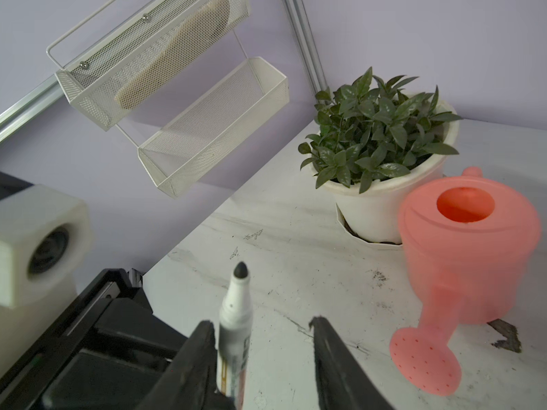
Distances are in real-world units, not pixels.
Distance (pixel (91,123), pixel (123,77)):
19 cm
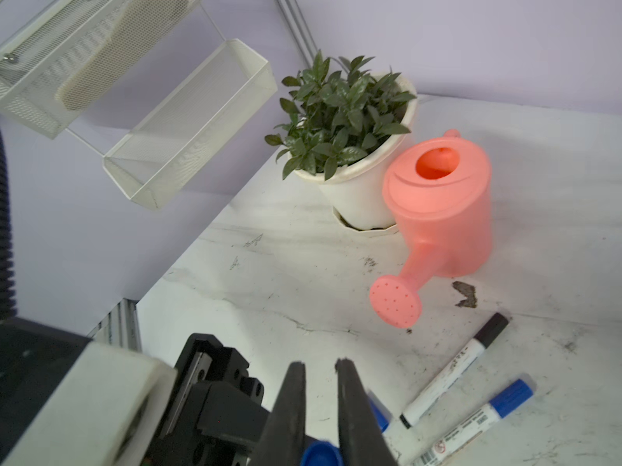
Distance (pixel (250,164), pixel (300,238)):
32 cm
